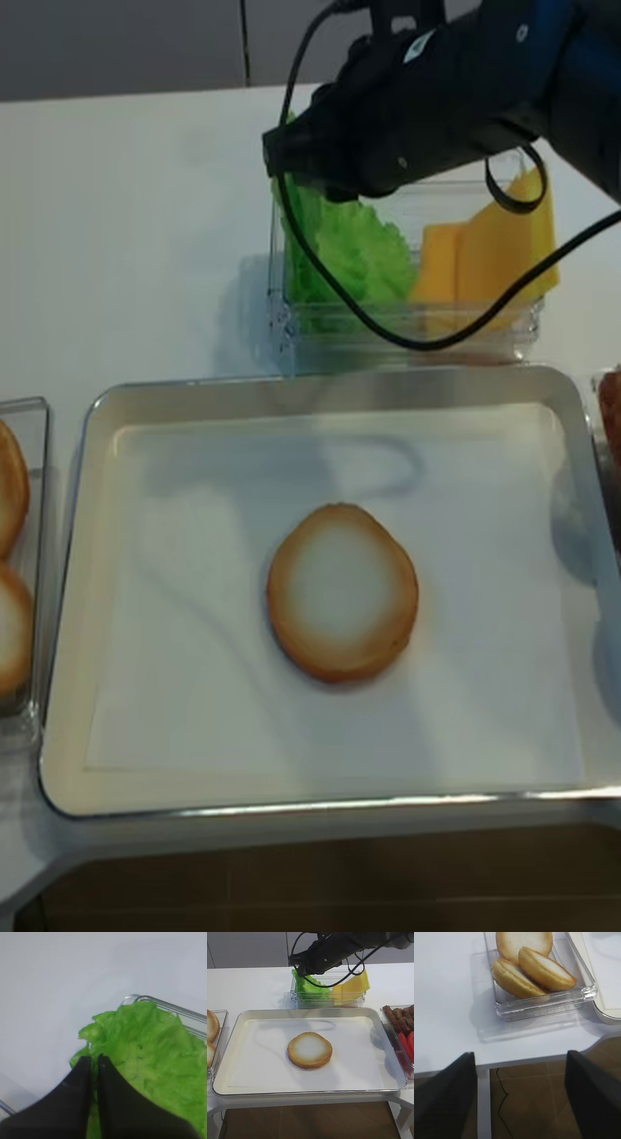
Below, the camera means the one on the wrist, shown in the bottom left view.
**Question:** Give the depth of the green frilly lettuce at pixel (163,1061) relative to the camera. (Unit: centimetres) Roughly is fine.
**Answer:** 16

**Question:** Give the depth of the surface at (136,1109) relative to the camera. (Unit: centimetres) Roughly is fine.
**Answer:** 7

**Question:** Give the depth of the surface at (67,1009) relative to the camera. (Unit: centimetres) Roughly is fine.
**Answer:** 27

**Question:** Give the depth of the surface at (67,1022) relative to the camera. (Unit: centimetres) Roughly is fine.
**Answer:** 26

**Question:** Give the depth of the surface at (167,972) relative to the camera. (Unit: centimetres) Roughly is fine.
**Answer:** 26

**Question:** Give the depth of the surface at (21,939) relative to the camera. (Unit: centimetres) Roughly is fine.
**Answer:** 35

